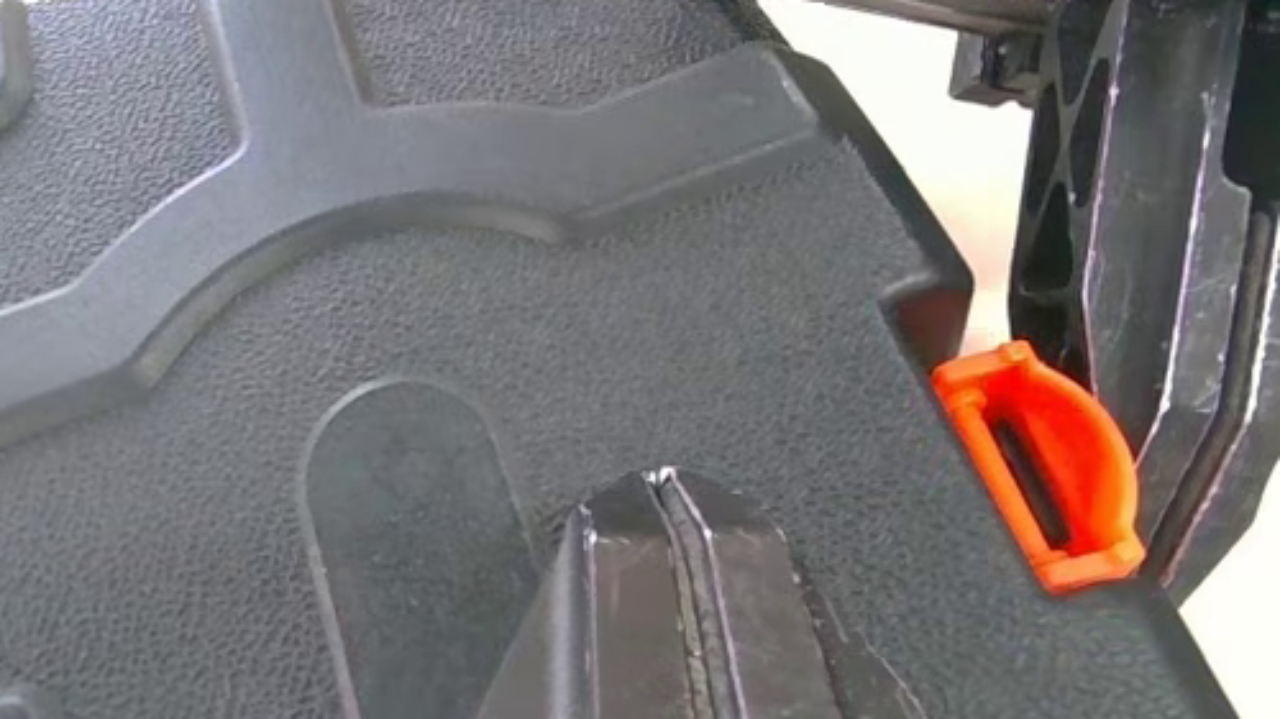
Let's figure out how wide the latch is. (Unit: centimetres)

1.4

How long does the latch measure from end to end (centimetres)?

2.8

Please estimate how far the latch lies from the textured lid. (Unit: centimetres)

8.6

